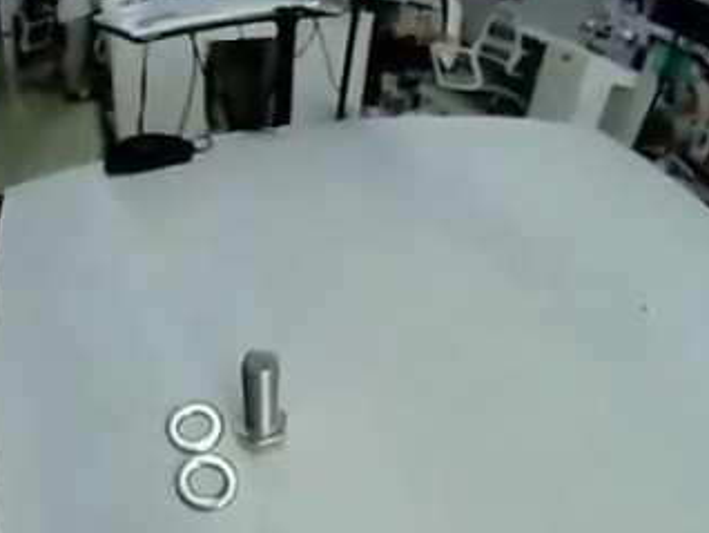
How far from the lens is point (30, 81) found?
3.834m

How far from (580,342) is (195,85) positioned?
2.307 m

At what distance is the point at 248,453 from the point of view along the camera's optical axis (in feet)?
0.832

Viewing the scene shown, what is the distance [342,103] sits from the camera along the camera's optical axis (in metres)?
2.138

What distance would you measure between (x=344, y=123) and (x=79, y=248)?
43.7 centimetres

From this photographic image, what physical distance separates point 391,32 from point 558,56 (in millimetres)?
1816

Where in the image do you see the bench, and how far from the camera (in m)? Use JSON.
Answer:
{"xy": [580, 362], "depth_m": 0.358}

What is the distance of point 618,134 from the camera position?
3.494 metres

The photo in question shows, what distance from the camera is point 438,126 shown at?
761mm

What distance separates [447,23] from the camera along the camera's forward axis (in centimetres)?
223.7

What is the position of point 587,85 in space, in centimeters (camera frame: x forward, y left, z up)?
(311.6, -175.5, 145.2)

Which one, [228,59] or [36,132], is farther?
[36,132]

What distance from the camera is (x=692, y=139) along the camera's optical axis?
3630mm

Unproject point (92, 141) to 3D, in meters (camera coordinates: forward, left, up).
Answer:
(2.600, 1.613, 0.869)

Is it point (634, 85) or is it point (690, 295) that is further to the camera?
point (634, 85)

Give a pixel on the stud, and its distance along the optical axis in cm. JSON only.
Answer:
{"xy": [261, 398], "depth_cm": 23.2}

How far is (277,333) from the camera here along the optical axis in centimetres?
33.5

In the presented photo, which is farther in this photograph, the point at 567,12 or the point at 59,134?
the point at 567,12

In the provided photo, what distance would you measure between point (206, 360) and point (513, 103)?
4.063m
